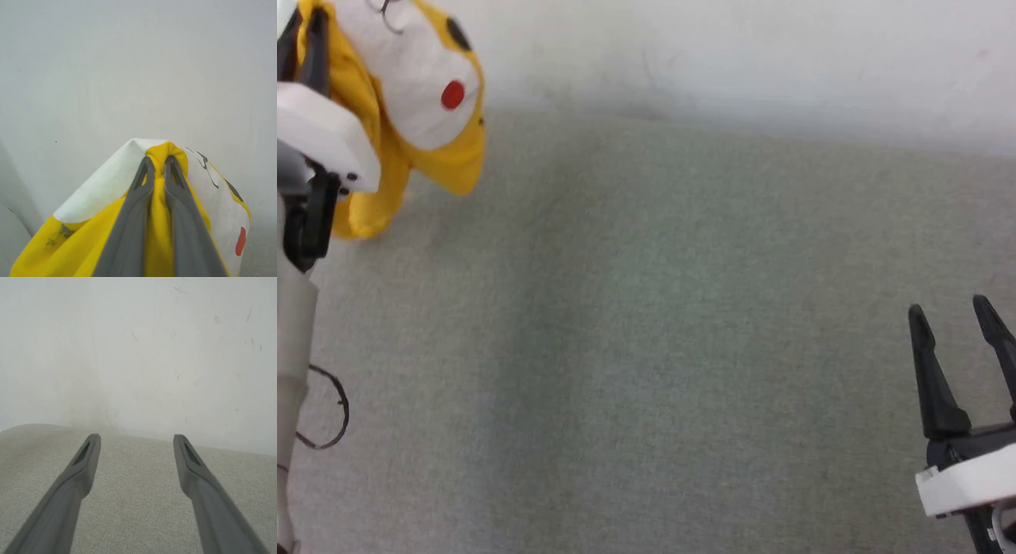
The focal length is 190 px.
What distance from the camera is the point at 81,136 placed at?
585 mm

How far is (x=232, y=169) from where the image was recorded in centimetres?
46.1

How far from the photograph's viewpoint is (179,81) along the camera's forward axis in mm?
417

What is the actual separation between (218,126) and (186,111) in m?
0.083

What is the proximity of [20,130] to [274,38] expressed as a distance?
67.8cm

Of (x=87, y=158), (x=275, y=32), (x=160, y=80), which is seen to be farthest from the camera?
(x=87, y=158)

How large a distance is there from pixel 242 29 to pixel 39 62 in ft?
1.613

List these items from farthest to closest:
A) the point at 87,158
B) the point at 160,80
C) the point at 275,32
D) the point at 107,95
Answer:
the point at 87,158
the point at 107,95
the point at 160,80
the point at 275,32

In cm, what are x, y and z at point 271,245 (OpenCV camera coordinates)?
(26.4, 21.6, 34.6)

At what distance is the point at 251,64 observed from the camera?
1.151 ft

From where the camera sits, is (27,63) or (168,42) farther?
(27,63)

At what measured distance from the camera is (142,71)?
1.434ft

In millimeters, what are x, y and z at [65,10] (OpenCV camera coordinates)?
(-164, -289, 441)

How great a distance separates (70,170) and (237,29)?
598 mm

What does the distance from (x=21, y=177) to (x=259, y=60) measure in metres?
0.717

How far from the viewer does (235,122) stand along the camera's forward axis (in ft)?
1.348

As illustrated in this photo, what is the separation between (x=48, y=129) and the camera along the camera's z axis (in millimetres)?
614

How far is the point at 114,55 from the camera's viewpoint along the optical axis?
17.57 inches

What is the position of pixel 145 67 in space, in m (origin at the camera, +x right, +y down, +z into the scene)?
(0.016, -0.160, 0.431)

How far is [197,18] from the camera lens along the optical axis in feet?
1.157

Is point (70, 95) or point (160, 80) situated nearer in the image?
point (160, 80)

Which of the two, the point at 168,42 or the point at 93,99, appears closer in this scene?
the point at 168,42

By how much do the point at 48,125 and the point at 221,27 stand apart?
1.740ft
